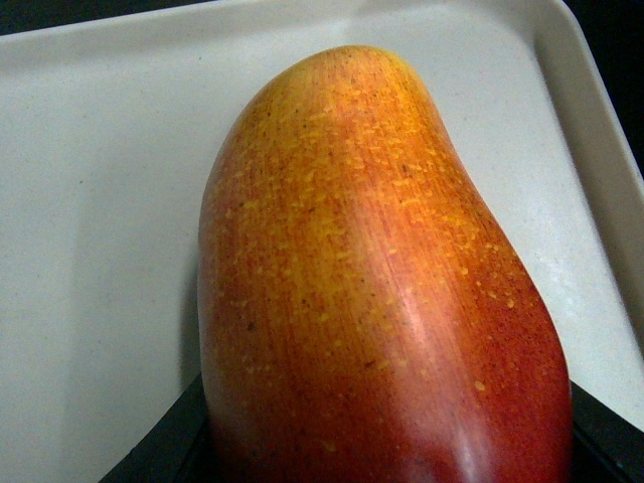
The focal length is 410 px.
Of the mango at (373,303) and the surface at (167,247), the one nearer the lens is the mango at (373,303).
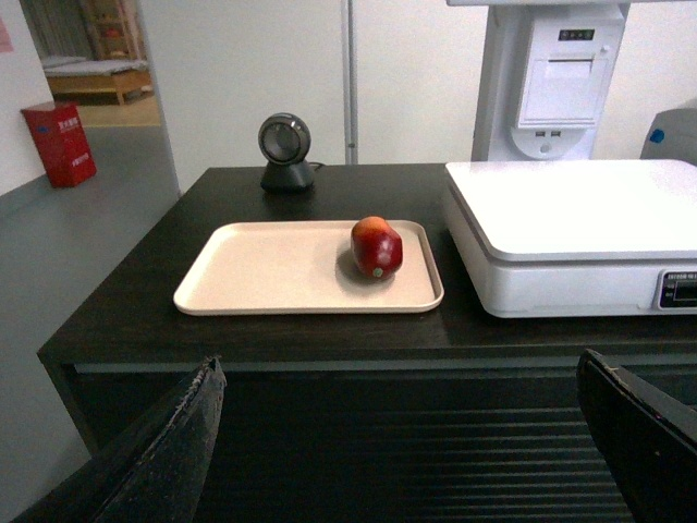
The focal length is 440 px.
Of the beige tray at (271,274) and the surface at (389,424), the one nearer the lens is the surface at (389,424).
